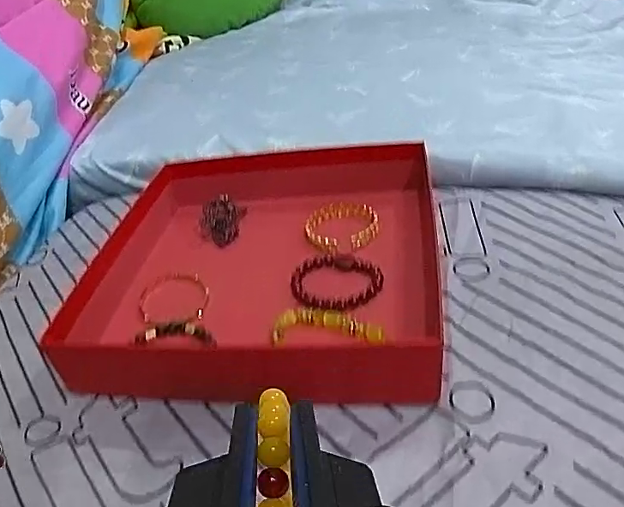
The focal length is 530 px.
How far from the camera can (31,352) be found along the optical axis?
0.361 meters

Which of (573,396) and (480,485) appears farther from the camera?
(573,396)

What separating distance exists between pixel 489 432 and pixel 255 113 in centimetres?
43.3

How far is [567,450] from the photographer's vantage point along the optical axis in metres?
0.239

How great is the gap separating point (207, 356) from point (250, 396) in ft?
0.122

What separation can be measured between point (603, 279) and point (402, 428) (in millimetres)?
190

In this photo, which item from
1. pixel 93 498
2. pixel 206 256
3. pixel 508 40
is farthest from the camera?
pixel 508 40

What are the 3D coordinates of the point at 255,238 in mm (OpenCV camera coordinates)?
(-47, -13, 441)

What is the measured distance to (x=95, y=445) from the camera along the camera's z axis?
284 millimetres

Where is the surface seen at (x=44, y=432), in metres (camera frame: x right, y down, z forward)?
(-0.171, 0.113, 0.296)

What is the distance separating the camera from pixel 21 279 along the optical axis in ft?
1.473

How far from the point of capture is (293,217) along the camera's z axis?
1.506 feet

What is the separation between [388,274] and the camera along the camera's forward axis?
376 mm

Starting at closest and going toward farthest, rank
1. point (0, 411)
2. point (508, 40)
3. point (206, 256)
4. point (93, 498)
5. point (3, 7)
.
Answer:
point (93, 498), point (0, 411), point (206, 256), point (3, 7), point (508, 40)

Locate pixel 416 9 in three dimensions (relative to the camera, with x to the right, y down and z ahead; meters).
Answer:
(0.206, -0.473, 0.943)

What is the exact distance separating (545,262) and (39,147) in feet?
1.700

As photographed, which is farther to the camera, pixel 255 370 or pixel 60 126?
pixel 60 126

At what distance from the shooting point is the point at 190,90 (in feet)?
2.268

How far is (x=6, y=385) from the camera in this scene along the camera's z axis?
33.4cm

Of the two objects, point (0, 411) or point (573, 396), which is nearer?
point (573, 396)

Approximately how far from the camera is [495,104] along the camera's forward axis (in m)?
0.529

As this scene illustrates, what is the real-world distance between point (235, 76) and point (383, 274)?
0.455m

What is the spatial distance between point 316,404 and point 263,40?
0.753 m
